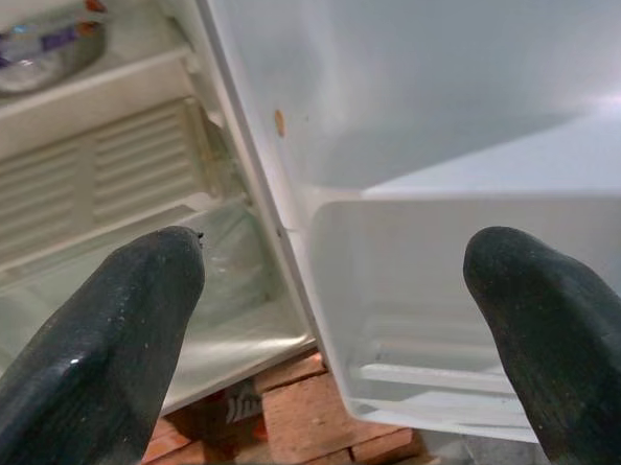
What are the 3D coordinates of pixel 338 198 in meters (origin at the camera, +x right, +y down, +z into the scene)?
(0.017, -0.021, 0.264)

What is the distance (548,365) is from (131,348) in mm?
69

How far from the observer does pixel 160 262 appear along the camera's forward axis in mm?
77

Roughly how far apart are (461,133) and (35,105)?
1.193 ft

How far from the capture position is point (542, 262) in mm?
78

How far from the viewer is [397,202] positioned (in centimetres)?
25.6

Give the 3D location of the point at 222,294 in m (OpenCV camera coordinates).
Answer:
(-0.131, 0.092, 0.636)

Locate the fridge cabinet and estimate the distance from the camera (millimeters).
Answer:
(100, 184), 547 millimeters

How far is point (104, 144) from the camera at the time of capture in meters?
0.613

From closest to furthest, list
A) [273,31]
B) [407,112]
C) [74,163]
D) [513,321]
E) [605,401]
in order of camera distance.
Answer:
[605,401] → [513,321] → [273,31] → [407,112] → [74,163]

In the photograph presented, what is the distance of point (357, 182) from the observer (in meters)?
0.261

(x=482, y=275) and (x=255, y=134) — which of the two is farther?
(x=255, y=134)

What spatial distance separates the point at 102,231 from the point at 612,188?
1.561 feet

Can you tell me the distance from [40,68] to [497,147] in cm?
37.5

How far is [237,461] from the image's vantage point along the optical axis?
0.766 m

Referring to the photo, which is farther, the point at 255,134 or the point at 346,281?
the point at 346,281

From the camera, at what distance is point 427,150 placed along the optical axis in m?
0.263

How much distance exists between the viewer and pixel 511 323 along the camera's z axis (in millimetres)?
84
